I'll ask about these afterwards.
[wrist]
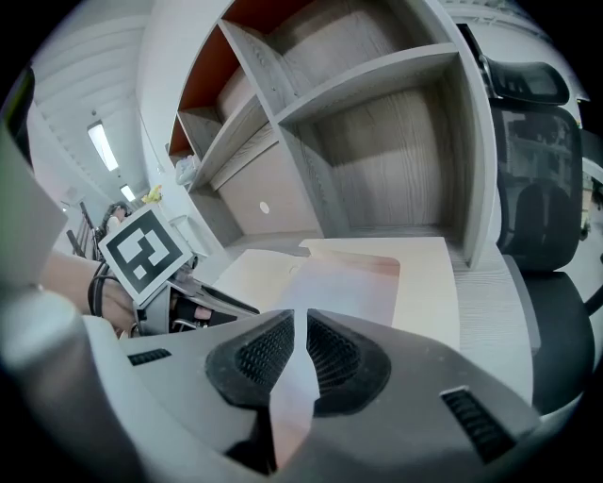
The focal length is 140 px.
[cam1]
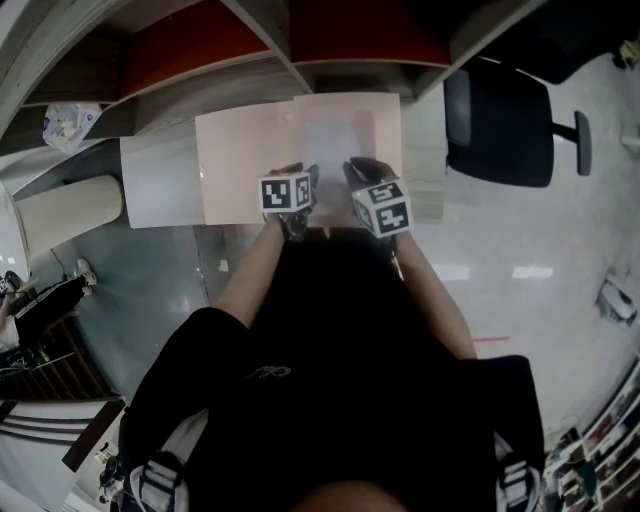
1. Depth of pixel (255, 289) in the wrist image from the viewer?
Somewhere near 312 mm.
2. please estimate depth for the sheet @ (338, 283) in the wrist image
233 mm or so.
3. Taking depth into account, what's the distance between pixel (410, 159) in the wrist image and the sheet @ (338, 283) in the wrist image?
Roughly 266 mm in a straight line.
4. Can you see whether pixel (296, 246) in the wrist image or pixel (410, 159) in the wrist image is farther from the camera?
It's pixel (296, 246) in the wrist image.
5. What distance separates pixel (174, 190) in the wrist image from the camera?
Somewhere near 1129 mm.
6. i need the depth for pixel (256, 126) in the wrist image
Estimated at 288 mm.
